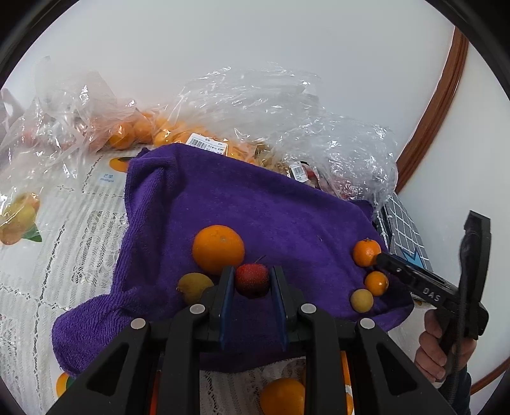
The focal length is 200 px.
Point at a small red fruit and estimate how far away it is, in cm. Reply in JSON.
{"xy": [252, 277], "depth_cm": 10.9}
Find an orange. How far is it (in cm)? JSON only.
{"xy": [218, 247], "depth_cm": 14.0}
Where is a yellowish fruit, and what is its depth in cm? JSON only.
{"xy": [192, 284], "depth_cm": 11.8}
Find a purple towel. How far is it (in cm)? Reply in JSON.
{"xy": [181, 189], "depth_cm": 20.3}
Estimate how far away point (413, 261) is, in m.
0.32
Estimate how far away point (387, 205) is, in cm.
35.0
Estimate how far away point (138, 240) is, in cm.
11.1
